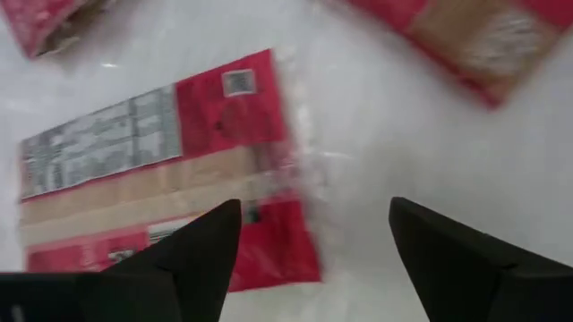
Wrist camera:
What translation, sideways and vertical only, points the jaws at the print-side-up bag at (160, 170)? Round it. Say it as you would aloud.
seven centimetres left / zero centimetres up

Would the print-side-up bag at (160, 170) remain out ahead of the end effector after it moves 1.8 centimetres forward?
yes

